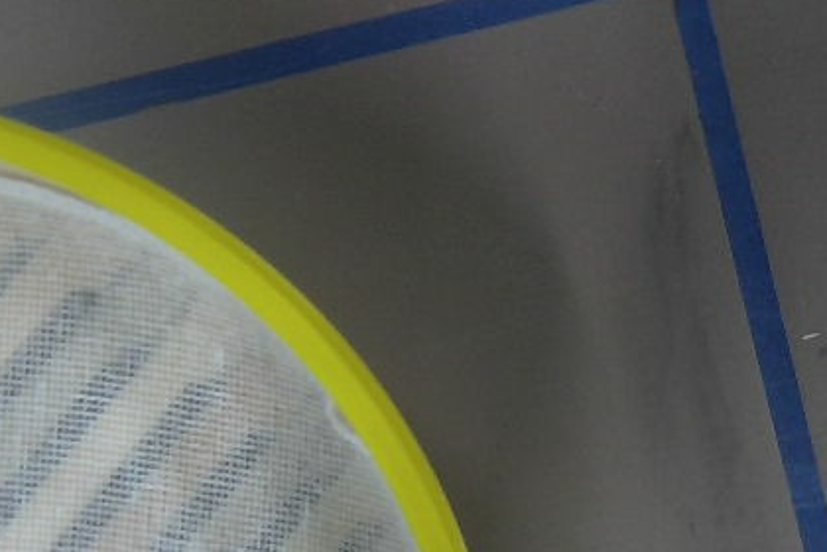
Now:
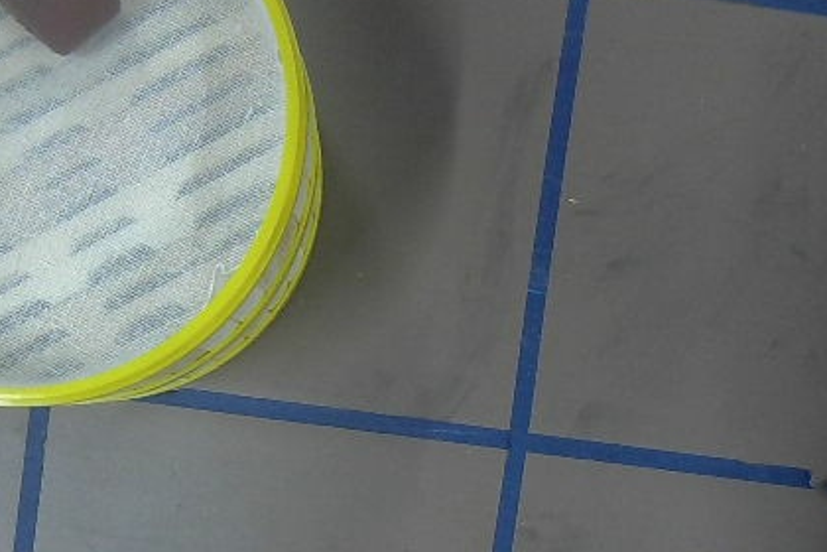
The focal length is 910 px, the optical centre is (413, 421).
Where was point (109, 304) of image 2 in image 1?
out of view
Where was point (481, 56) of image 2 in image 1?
[573, 163]
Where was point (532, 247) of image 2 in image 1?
[774, 436]
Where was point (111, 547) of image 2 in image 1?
out of view
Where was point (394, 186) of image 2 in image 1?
[516, 429]
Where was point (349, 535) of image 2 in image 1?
out of view
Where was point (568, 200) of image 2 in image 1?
[800, 338]
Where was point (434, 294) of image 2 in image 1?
out of view
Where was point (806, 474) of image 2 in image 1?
out of view
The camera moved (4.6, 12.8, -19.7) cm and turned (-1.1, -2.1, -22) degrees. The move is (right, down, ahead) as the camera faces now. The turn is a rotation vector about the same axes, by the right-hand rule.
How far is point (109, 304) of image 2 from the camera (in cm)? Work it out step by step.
In image 1: out of view, so can't triangulate
Estimated depth ≈ 37.1 cm
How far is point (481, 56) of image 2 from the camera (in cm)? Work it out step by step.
In image 1: (573, 163)
Lens distortion: small
Without the rotation = (573, 163) rotated by (1.1, 2.1, 22) degrees = (698, 228)
Disparity in x = 698 - 481 = 217 px
Pixels from centre = 698 - 413 = 285 px
Depth = (focal length · move right - pixels from centre · move ahead) / disparity = (910 · 4.6 - 285 · (-19.7)) / 217 = (4186 - (-5614.5)) / 217 = 9800.5 / 217 = 45.2 cm
